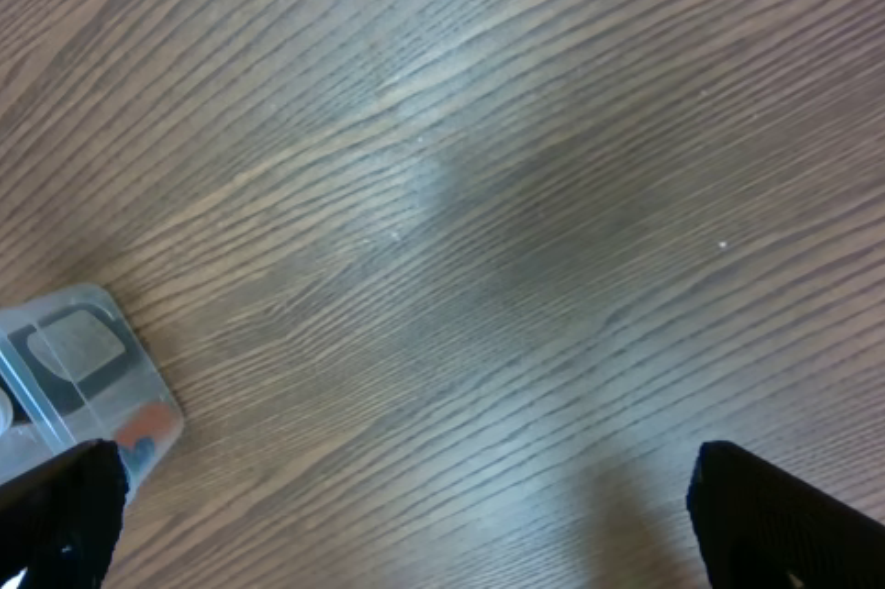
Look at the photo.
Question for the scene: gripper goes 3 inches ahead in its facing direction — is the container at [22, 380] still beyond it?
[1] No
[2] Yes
[2]
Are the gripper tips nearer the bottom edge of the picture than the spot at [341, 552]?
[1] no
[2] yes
[1]
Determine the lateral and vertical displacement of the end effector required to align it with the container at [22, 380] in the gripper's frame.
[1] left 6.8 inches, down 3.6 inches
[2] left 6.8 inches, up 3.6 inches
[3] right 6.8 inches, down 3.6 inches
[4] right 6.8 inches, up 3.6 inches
[1]
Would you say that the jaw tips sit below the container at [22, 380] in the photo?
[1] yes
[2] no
[1]
